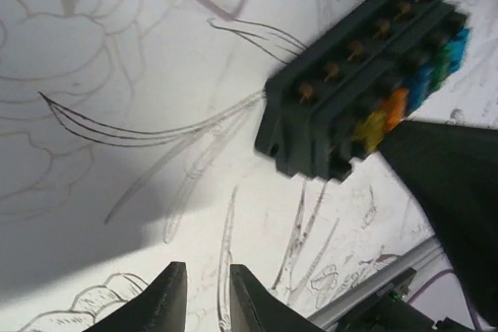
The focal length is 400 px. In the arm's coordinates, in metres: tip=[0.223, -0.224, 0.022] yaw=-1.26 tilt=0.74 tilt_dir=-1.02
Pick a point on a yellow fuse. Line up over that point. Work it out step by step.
Yellow fuse: pixel (370, 129)
Going straight down, the gripper lands at: (161, 243)
Error right in the picture ≈ 0.079 m
Error up in the picture ≈ 0.037 m
Picture right, in the arm's axes = (cos(yaw), sin(yaw)) = (cos(-1.26), sin(-1.26)) = (0.306, -0.952)
Picture up, in the arm's axes = (-sin(yaw), cos(yaw)) = (0.952, 0.306)
Move = error right · picture right + error up · picture up = 0.079 · (0.306, -0.952) + 0.037 · (0.952, 0.306) = (0.059, -0.064) m
Goal = tip + move = (0.223, -0.224) + (0.059, -0.064) = (0.282, -0.288) m
Distance to move = √(0.059² + (-0.064)²) = 0.087 m
Lined up before moving (within 0.02 m)? 0.087 ≥ 0.02, so no
